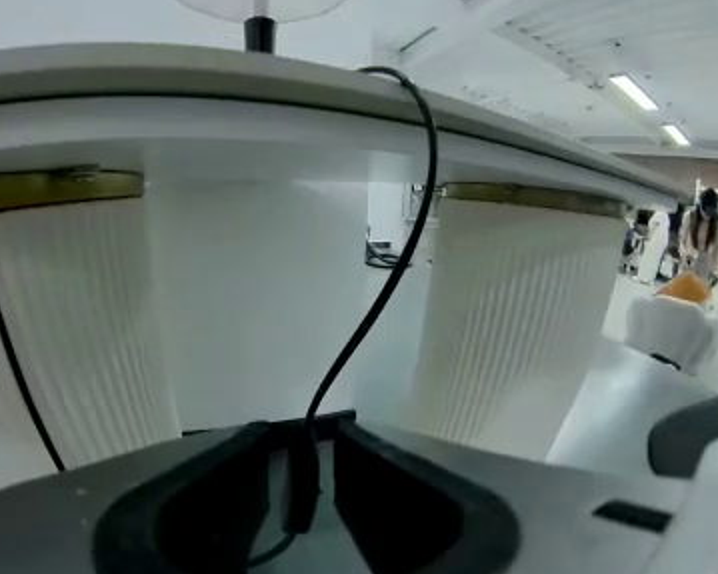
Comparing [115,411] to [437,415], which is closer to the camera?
[115,411]

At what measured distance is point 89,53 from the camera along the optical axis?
5.0 cm

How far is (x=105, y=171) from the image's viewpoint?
0.16 m

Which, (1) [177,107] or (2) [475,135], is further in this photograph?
(2) [475,135]

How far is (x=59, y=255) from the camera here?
0.438 feet

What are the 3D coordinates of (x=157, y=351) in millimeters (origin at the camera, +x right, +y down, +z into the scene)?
(-214, 72, 275)

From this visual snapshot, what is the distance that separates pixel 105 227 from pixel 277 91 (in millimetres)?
179

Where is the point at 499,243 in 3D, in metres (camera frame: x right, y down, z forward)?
(0.172, -0.052, 0.365)

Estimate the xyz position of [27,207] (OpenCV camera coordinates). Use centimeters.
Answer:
(-19.0, -4.7, 10.7)

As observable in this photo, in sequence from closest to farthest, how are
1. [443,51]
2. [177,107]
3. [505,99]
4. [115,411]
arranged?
[177,107] < [115,411] < [443,51] < [505,99]

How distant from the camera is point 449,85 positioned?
3.65m

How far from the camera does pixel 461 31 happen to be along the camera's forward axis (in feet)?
8.20

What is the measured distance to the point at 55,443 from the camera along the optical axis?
0.437 feet

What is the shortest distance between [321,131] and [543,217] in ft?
1.02

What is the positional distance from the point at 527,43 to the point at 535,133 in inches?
152.79

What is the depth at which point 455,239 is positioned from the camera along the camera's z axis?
0.42 meters

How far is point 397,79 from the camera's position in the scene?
0.368 ft

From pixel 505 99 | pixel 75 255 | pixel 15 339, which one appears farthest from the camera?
pixel 505 99

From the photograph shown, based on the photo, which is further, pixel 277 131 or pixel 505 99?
pixel 505 99

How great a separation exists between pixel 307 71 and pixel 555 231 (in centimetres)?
33.9

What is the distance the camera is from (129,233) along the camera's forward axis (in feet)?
0.68

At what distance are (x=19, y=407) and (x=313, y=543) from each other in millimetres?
660

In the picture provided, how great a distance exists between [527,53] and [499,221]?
151.07 inches
